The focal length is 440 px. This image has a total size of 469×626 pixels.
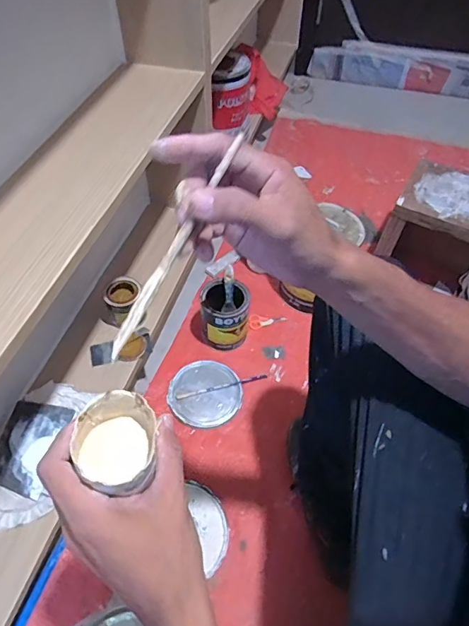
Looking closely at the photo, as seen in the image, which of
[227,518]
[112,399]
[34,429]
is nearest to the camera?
[112,399]

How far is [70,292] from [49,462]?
0.62 meters

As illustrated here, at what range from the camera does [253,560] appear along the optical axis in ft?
2.43

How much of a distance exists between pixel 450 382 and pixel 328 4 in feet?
5.72

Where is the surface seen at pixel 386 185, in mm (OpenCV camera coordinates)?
(472, -397, 1394)

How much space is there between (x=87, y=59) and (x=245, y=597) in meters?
0.92

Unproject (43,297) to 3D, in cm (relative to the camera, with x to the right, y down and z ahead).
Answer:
(-22.4, -1.7, 51.0)

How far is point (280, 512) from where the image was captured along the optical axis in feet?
2.59

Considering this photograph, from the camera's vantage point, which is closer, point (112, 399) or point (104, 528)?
point (104, 528)

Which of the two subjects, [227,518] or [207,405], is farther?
[207,405]

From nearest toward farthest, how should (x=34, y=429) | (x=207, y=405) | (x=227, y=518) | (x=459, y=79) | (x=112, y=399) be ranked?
(x=112, y=399)
(x=34, y=429)
(x=227, y=518)
(x=207, y=405)
(x=459, y=79)

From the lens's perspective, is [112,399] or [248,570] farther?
[248,570]

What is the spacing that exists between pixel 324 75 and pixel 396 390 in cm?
169.2

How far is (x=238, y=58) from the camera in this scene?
114.0 cm

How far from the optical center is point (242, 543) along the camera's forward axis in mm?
757

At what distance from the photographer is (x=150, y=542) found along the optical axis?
0.29 meters

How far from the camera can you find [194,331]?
1013 mm

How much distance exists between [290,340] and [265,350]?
0.242 ft

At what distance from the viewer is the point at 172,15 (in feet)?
2.44

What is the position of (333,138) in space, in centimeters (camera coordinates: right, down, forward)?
(32.4, -57.8, 147.1)

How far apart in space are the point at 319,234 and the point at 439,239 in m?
0.82

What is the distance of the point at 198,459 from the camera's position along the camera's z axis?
838 mm

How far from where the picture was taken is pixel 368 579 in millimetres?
382
